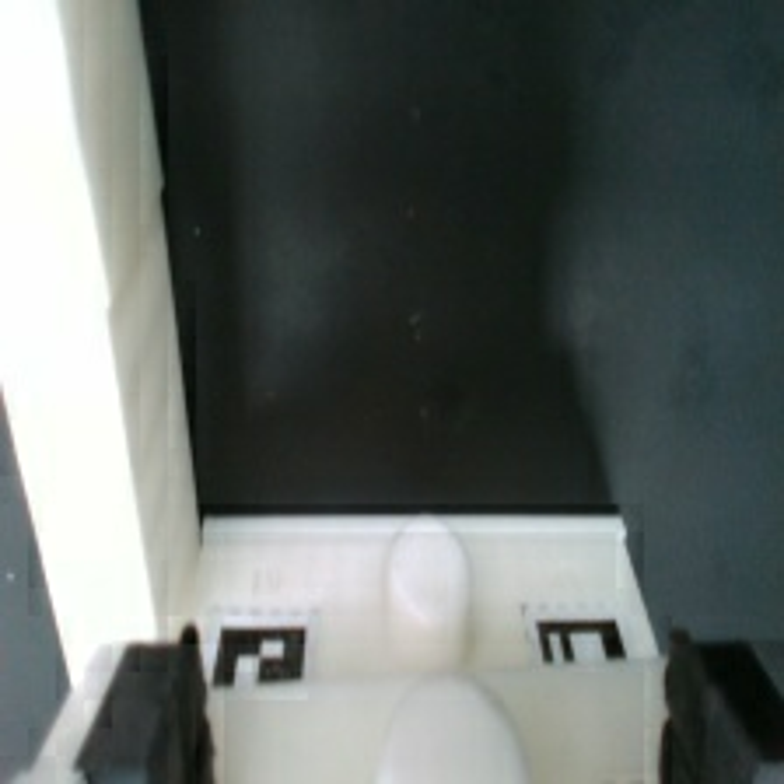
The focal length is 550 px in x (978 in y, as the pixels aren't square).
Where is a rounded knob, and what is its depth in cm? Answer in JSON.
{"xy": [428, 579], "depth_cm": 11.0}
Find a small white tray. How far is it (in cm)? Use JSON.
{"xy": [386, 666], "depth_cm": 11.1}
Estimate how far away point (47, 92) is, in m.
0.082
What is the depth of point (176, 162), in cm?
11.7
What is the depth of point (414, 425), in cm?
14.1
